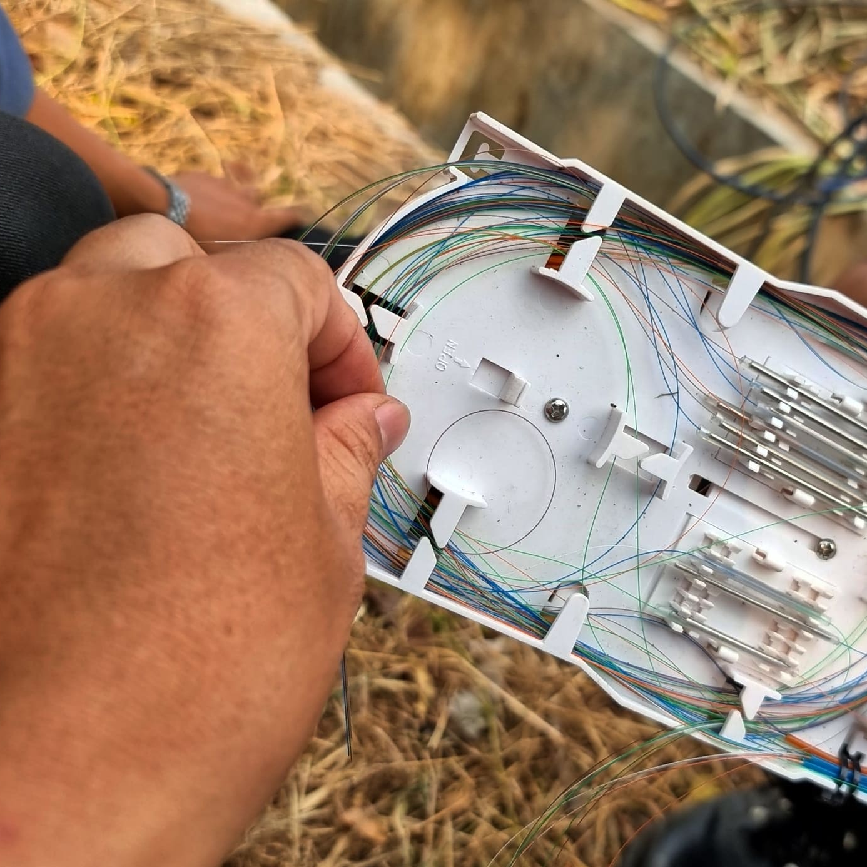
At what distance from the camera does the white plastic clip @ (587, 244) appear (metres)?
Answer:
0.272m
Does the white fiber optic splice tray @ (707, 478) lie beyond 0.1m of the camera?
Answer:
yep
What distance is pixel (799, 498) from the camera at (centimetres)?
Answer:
28.8cm
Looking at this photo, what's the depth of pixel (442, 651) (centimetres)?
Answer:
40.1cm
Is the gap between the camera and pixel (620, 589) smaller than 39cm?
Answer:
yep
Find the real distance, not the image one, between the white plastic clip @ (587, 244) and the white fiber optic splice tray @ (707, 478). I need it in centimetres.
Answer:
6.0cm
